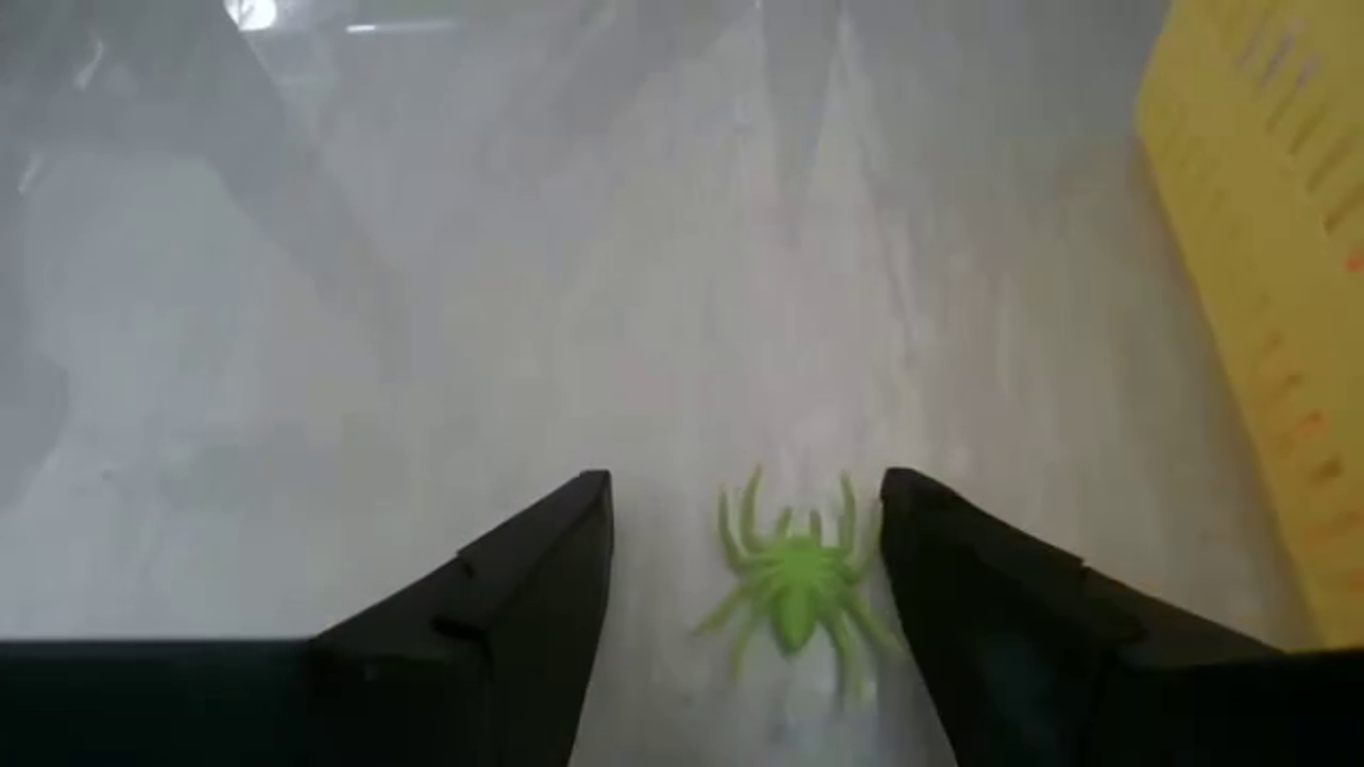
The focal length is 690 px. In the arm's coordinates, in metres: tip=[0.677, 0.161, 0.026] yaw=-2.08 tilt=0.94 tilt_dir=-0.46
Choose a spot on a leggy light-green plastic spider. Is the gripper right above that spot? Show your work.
Leggy light-green plastic spider: at (796, 591)
Spot straight below the gripper: (760, 515)
Offset right in the picture ≈ 0.005 m
Offset up in the picture ≈ -0.012 m
Picture right, in the arm's axes = (cos(yaw), sin(yaw)) = (cos(-2.08), sin(-2.08)) = (-0.487, -0.873)
Picture up, in the arm's axes = (-sin(yaw), cos(yaw)) = (0.873, -0.487)
Move = offset right · picture right + offset up · picture up = 0.005 · (-0.487, -0.873) + (-0.012) · (0.873, -0.487) = (-0.013, 0.001) m
New position = tip + move = (0.677, 0.161) + (-0.013, 0.001) = (0.664, 0.162) m
Length of the move = √((-0.013)² + 0.001²) = 0.013 m
Lined up (within 0.02 m)? 0.013 < 0.02, so yes
